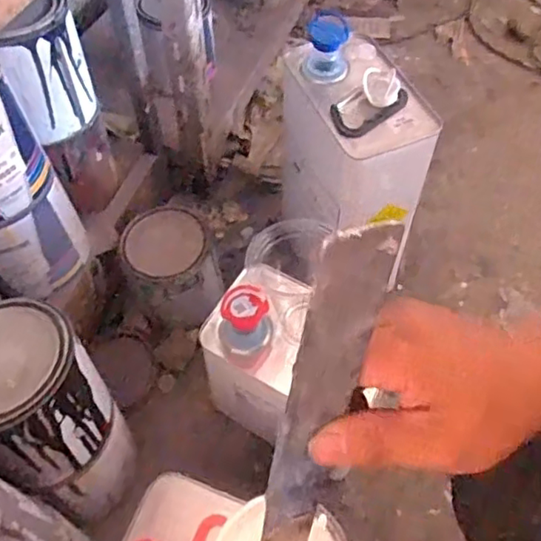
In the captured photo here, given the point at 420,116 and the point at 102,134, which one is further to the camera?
the point at 102,134

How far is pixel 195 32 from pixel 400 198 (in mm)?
299

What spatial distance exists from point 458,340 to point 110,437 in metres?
0.406

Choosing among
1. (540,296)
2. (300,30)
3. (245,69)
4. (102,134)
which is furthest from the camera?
(300,30)

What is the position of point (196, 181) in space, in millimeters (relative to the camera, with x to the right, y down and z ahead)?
(-107, -131, 861)

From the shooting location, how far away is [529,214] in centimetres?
88.0

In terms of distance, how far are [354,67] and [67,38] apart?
286 millimetres

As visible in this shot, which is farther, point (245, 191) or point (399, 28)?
point (399, 28)

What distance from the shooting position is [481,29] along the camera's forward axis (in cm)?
115.1

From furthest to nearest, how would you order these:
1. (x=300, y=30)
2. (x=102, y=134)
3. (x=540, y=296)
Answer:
(x=300, y=30)
(x=540, y=296)
(x=102, y=134)

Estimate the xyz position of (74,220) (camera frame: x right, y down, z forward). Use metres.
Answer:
(-0.213, -0.058, 0.661)

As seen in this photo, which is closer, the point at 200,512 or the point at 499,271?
the point at 200,512

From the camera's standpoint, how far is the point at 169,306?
2.447 feet

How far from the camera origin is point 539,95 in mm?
1028

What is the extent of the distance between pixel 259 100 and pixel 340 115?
441 millimetres

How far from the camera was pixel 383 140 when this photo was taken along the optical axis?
53.3cm

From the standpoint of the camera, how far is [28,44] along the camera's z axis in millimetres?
526

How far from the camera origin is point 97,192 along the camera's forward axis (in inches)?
28.57

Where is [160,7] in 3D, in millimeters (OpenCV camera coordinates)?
(-119, -282, 604)

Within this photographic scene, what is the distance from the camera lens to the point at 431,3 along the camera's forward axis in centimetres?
118.5

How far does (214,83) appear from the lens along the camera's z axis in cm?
86.5

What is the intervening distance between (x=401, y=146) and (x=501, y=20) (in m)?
0.858

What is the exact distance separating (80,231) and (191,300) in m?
0.154
